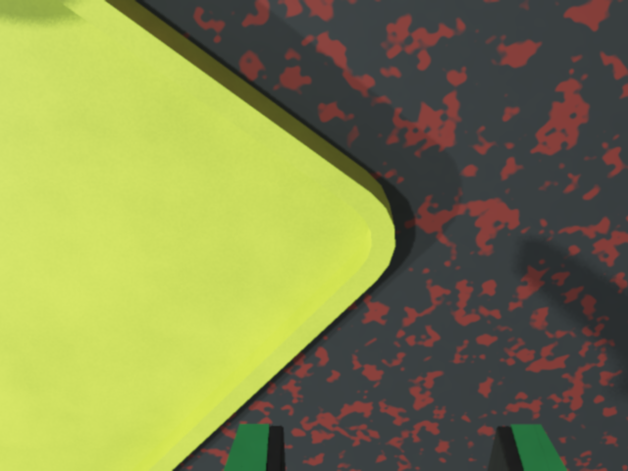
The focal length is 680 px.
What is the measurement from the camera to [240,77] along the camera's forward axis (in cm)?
18.9

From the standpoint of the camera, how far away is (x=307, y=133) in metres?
0.195

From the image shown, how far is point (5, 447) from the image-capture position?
0.887 feet

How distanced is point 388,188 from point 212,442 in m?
0.133

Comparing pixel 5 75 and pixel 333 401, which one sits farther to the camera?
pixel 333 401

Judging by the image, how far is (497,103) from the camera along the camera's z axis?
195 mm

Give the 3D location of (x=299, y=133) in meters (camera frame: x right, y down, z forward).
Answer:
(-0.004, -0.028, 0.191)

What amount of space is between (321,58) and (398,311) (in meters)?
0.094

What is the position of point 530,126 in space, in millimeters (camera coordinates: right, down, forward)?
(63, -32, 199)

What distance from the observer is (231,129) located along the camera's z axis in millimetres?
195

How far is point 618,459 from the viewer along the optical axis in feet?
0.929

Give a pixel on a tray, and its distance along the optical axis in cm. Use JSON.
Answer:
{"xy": [97, 237], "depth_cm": 21.5}

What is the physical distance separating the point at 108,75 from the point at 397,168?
0.087 metres

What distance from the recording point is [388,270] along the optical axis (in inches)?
8.95

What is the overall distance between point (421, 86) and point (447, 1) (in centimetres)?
2.4

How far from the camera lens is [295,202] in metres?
0.209
